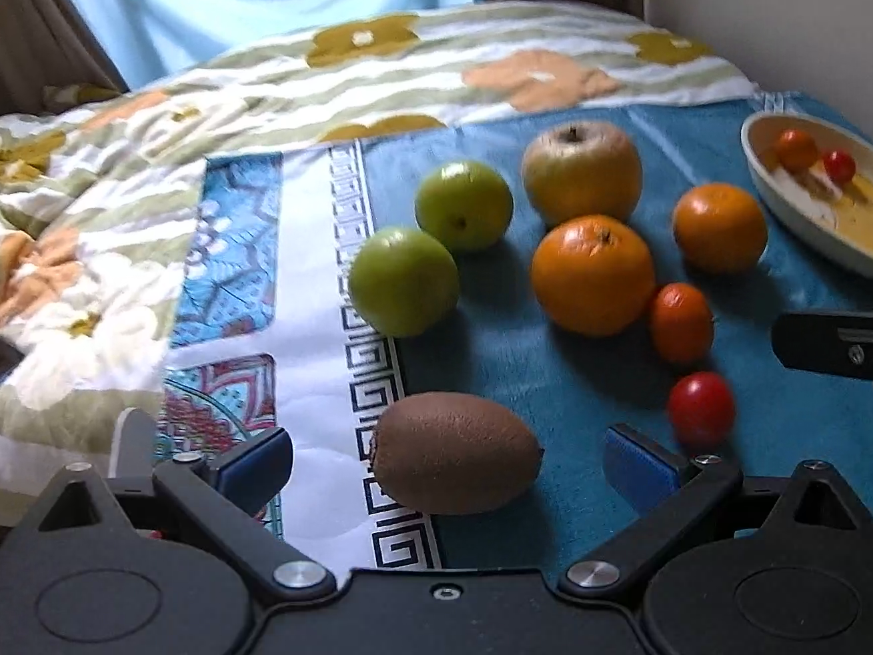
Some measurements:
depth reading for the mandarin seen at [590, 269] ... 9 inches
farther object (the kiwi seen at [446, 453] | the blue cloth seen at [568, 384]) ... the blue cloth
